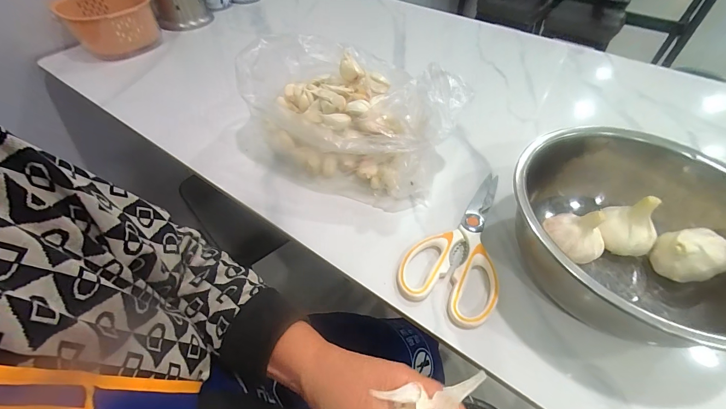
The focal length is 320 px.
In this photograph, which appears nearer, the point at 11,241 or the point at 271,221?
the point at 11,241

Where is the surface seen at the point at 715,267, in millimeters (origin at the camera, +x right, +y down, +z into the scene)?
(315, 56, 287)

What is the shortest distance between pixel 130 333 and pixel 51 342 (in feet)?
0.165

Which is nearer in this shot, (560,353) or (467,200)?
(560,353)

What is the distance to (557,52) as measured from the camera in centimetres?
62.0

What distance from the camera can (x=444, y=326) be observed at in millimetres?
294

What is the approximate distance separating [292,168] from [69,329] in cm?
27.9

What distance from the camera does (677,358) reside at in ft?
0.892

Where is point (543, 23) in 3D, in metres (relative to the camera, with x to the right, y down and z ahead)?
(0.797, -0.802, 1.424)

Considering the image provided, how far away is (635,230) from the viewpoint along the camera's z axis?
0.314 m

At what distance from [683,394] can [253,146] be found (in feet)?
1.671

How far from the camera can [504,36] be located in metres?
0.703

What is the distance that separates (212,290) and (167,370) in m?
0.079

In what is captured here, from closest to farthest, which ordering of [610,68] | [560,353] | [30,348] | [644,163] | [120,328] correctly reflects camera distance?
[30,348], [120,328], [560,353], [644,163], [610,68]

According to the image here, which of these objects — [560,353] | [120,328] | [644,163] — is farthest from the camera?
[644,163]

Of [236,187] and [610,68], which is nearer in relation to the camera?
[236,187]

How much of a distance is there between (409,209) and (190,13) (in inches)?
26.18

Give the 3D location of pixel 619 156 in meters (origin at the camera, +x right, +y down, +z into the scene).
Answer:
(0.275, -0.051, 0.346)

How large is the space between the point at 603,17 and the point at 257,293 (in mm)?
1729

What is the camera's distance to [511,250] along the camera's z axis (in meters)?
0.349

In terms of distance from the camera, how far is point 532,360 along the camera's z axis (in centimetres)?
27.3

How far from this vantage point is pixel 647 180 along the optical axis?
0.341 metres

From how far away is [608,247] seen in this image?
32.9 centimetres
